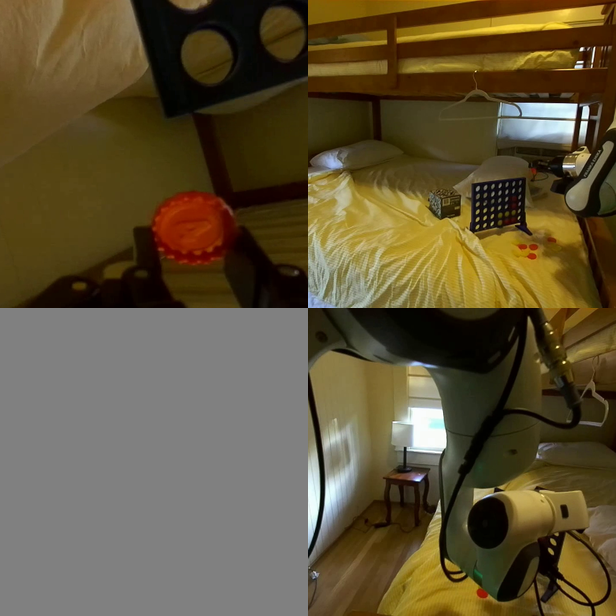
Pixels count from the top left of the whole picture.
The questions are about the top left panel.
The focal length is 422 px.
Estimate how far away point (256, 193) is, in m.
1.973
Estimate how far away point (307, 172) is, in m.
1.807
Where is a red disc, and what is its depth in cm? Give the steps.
Pixel: (192, 225)
Endpoints: (151, 228), (237, 228)
Apparent size = 237 − 151 = 86 px
Actual size ≈ 3.1 cm
Depth = focal length × actual size ÷ apparent size = 422 × 3.1 ÷ 86 = 15.2 cm
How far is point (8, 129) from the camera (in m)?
0.512
